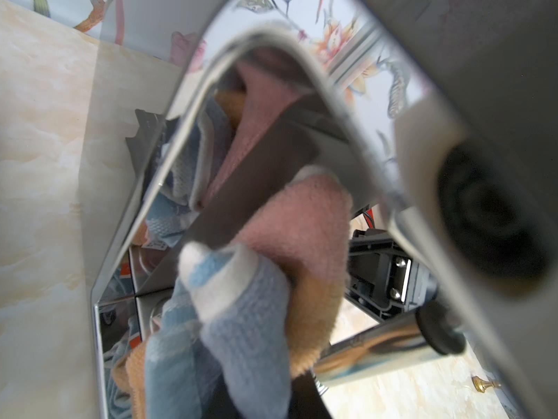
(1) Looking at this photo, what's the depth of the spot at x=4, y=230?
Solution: 135 millimeters
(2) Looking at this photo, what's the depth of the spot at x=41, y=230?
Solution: 146 millimeters
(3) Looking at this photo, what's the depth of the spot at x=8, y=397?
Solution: 112 millimeters
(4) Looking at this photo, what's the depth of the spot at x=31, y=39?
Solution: 194 millimeters
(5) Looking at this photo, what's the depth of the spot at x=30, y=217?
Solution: 145 millimeters
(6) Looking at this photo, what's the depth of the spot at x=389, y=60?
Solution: 47 millimeters
